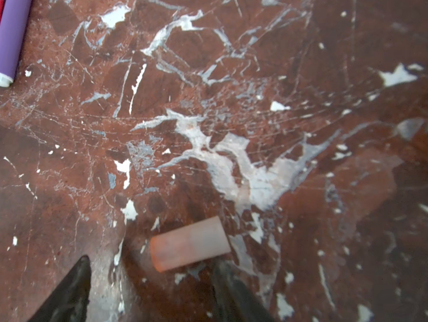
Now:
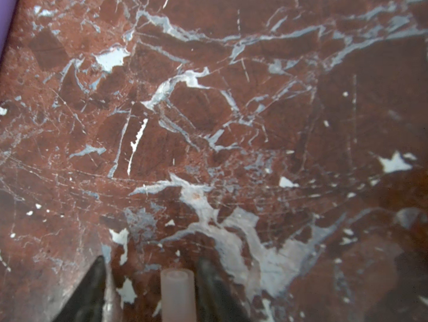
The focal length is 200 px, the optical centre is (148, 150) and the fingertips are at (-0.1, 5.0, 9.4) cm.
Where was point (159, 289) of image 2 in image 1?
[156, 207]
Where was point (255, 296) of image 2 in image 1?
[244, 210]
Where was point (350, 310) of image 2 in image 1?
[342, 220]
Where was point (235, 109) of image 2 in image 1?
[227, 44]
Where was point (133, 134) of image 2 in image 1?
[134, 79]
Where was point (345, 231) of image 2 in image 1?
[338, 147]
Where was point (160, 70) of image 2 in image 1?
[158, 19]
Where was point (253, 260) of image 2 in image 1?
[243, 179]
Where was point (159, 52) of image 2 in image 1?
[156, 3]
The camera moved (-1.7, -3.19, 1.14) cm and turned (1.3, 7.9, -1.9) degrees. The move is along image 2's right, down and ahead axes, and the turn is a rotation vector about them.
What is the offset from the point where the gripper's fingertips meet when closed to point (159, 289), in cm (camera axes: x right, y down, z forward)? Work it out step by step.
Match in image 1: (156, 207)
Lens distortion: small
Corrected for the turn = (156, 207) rotated by (-1.3, -7.9, 1.9) degrees = (126, 212)
Parallax in y = 212 - 289 = -77 px
Pixels from centre = 212 - 150 = 62 px
Depth = (focal length * move down - pixels from centre * move ahead) / parallax = (200 * (-3.19) - 62 * 1.14) / (-77) = (-638 - 70.68) / (-77) = -708.68 / (-77) = 9.2 cm
Right of the camera ~ 0.5 cm
Down from the camera ~ 6.0 cm
Offset = (right, down, depth) - fingertips = (0.5, 6.0, 9.2) - (-0.1, 5.0, 9.4) = (0.6, 1.0, -0.2) cm
Is that point where the fingertips would close? yes
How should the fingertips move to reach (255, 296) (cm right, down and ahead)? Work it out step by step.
Match in image 1: (244, 210)
Lens distortion: small
Corrected for the turn = (244, 210) rotated by (-1.3, -7.9, 1.9) degrees = (211, 214)
Parallax in y = 214 - 296 = -82 px
Pixels from centre = 214 - 150 = 64 px
Depth = (focal length * move down - pixels from centre * move ahead) / parallax = (200 * (-3.19) - 64 * 1.14) / (-82) = (-638 - 72.96) / (-82) = -710.96 / (-82) = 8.7 cm
Right of the camera ~ 4.7 cm
Down from the camera ~ 5.9 cm
Offset = (right, down, depth) - fingertips = (4.7, 5.9, 8.7) - (-0.1, 5.0, 9.4) = (4.8, 0.9, -0.7) cm
Is that point where the fingertips would close? maybe
